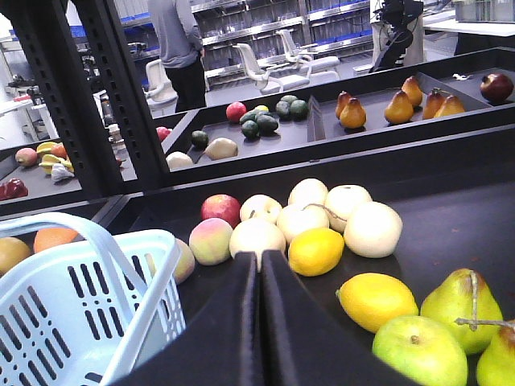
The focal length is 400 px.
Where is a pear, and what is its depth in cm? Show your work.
Position in the image: (399, 112)
Endpoints: (390, 102), (411, 117)
Apparent size = √((411 - 390)² + (117 - 102)²) = 26 px
Real size ≈ 7.0 cm
Distance = focal length · real size / apparent size = 400 · 7.0 / 26 = 107.7 cm
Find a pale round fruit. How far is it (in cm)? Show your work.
Position in the image: (374, 225)
Endpoints: (364, 256), (382, 203)
Apparent size = √((382 - 364)² + (256 - 203)²) = 56 px
Real size ≈ 8.0 cm
Distance = focal length · real size / apparent size = 400 · 8.0 / 56 = 57.1 cm
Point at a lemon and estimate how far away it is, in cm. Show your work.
Position in the image: (372, 297)
Endpoints: (346, 312), (406, 286)
Apparent size = √((406 - 346)² + (312 - 286)²) = 65 px
Real size ≈ 7.2 cm
Distance = focal length · real size / apparent size = 400 · 7.2 / 65 = 44.3 cm
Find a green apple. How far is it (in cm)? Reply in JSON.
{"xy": [414, 343], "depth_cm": 35.1}
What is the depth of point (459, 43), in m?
2.724
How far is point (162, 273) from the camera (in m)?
0.385
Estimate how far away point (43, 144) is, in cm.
164.3
